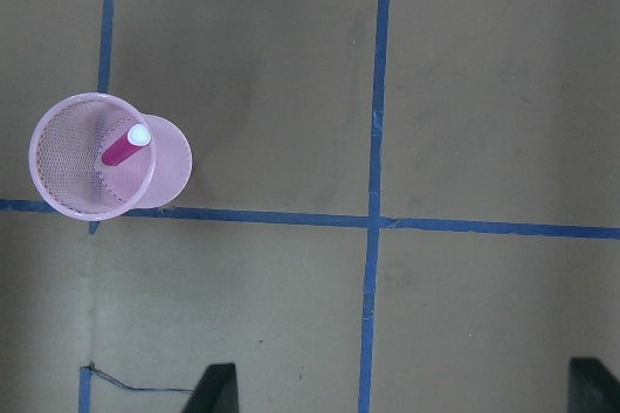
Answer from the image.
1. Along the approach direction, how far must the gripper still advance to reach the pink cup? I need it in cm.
28.6 cm
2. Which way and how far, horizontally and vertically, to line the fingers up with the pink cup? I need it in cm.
23.2 cm to the left, then 1.4 cm up
